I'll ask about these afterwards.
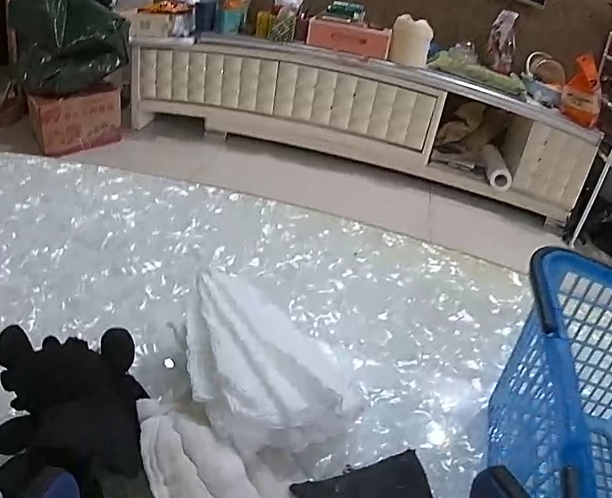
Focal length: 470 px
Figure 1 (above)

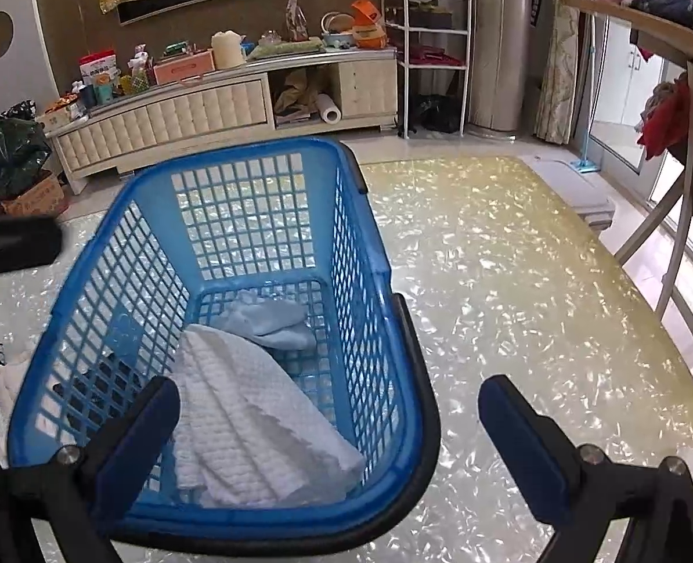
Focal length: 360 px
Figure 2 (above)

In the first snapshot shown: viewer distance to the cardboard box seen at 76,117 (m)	1.49
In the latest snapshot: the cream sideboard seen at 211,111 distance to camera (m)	1.38
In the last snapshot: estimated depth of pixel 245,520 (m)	0.08
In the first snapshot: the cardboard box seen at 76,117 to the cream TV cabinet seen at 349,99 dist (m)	0.96
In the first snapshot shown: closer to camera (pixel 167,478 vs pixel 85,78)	pixel 167,478
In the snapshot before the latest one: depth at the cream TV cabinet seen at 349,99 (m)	1.54
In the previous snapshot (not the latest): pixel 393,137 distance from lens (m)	1.59
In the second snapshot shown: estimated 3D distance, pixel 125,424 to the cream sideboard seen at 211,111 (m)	1.62
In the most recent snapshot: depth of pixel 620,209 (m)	1.18
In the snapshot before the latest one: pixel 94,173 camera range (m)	0.54
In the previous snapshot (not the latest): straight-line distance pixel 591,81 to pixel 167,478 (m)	1.66
